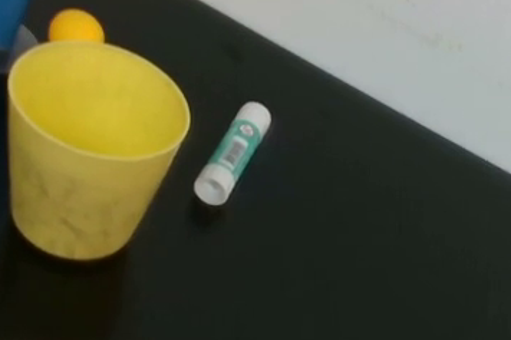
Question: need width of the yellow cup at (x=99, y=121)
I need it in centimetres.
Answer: 7.1 cm

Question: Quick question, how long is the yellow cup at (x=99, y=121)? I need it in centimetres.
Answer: 10.5 cm

